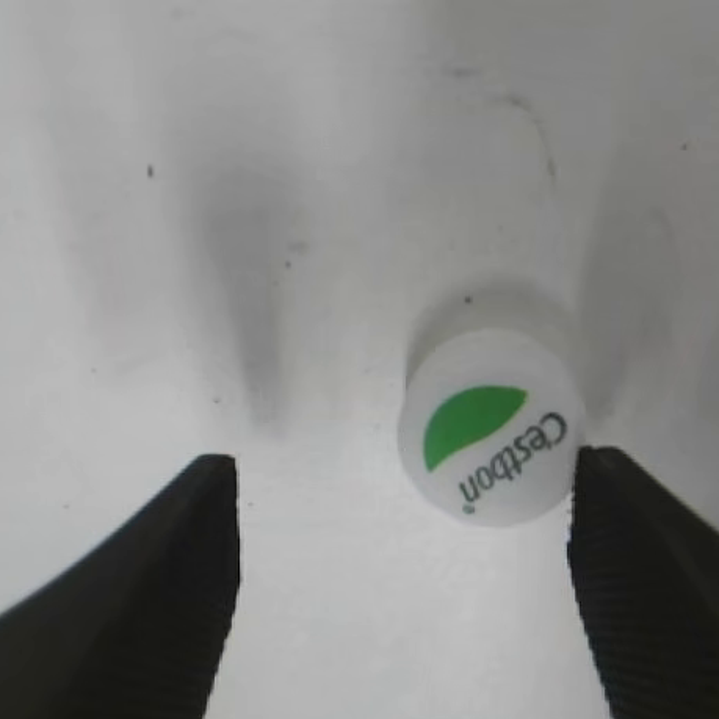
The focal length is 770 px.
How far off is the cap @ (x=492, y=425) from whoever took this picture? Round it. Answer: It's 0.12 meters away.
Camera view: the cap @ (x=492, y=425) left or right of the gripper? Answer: My answer: right.
